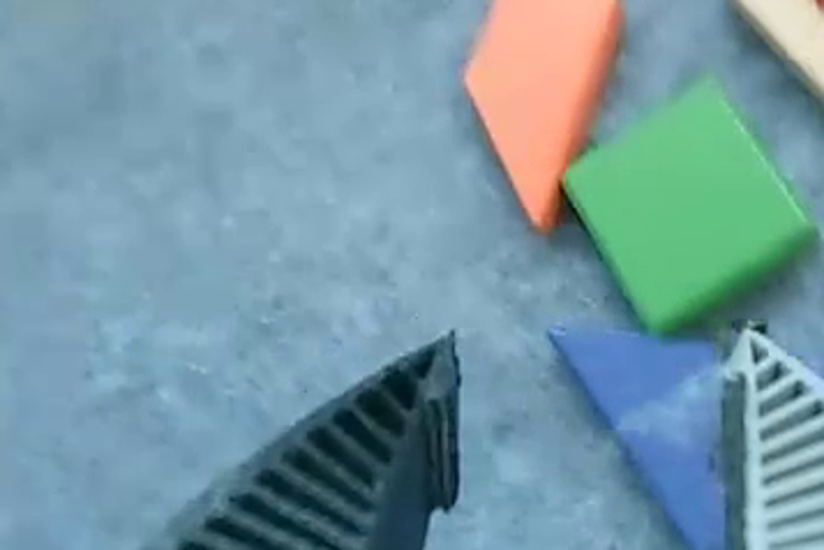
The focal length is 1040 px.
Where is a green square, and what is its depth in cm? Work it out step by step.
Location: (684, 204)
Edges: (634, 127), (739, 290)
Span in pixels = sqrt((739 - 634)**2 + (290 - 127)**2) = 194 px
Actual span ~ 3.5 cm
Depth = focal length * actual span / span in pixels = 1040 * 3.5 / 194 = 18.8 cm
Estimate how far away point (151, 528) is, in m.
0.209
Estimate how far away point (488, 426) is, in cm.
19.3
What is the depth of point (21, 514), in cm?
22.1
